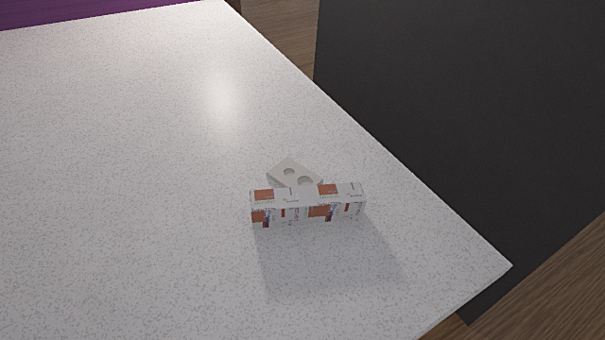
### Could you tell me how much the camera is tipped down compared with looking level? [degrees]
46 deg

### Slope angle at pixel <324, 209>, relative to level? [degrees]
88 deg

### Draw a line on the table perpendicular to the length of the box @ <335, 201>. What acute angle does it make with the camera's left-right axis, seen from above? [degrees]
78 deg

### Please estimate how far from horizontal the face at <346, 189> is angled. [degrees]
0 deg

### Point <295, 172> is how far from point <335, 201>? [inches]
4 in

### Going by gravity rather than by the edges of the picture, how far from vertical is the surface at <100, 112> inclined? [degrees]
90 deg

